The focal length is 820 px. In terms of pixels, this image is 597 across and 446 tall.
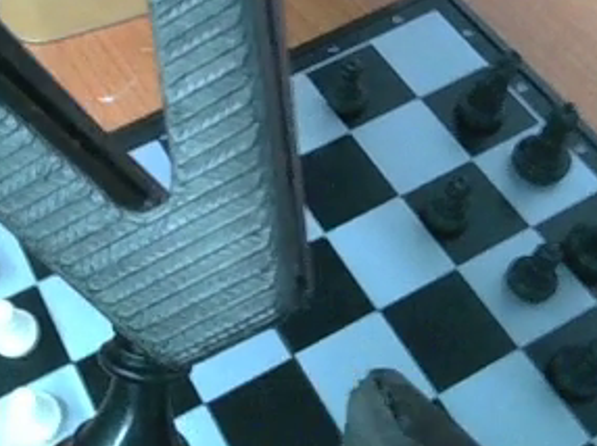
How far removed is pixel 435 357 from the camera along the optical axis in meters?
0.276

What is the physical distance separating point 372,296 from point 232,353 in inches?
1.98

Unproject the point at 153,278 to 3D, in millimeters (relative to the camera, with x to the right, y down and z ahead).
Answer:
(-14, 5, 79)

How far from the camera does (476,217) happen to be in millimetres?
301

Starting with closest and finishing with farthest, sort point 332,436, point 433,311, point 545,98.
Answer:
point 332,436 → point 433,311 → point 545,98

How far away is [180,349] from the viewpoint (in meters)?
0.081

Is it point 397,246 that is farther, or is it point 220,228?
point 397,246

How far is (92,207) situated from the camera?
7.8 cm

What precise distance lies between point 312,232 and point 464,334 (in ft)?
0.192

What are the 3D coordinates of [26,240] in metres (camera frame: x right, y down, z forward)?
(-0.027, 0.002, 0.079)

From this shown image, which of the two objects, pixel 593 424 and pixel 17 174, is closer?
pixel 17 174

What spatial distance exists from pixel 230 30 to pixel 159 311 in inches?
1.10

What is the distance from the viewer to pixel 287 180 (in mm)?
81

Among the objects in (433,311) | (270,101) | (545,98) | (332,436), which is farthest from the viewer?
(545,98)

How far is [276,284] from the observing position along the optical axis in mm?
79

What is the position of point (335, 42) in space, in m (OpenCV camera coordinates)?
(0.015, -0.074, 0.335)

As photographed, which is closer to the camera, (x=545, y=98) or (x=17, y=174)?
(x=17, y=174)

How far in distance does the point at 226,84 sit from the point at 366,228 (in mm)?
223

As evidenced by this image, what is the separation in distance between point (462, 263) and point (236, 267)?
0.726 ft

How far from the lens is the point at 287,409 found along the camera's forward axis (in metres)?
0.265

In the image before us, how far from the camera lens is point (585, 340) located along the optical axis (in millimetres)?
283

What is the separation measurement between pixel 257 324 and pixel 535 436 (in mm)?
208

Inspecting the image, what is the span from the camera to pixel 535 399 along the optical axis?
0.273m
